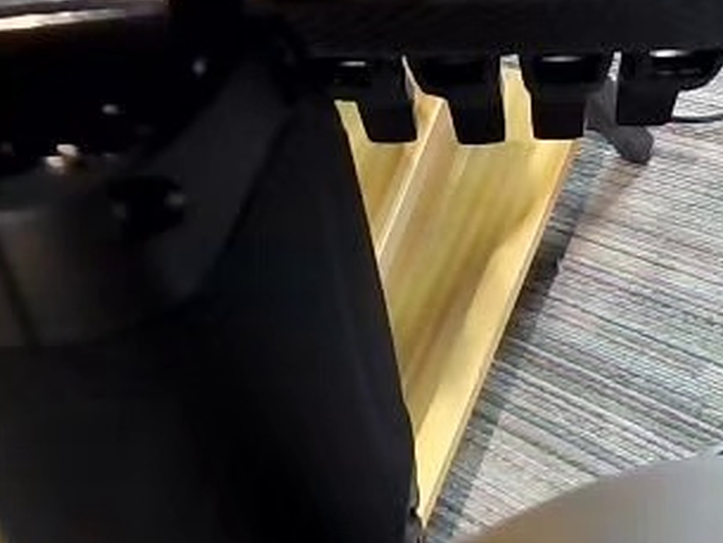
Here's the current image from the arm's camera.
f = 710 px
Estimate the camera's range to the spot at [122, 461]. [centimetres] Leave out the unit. 4.6
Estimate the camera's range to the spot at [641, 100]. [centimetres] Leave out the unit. 11.1
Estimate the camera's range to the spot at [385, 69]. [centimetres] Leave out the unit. 7.5
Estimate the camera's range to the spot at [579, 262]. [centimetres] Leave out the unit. 60.8
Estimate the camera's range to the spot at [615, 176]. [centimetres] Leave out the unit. 59.9
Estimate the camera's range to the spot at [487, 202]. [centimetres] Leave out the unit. 54.9
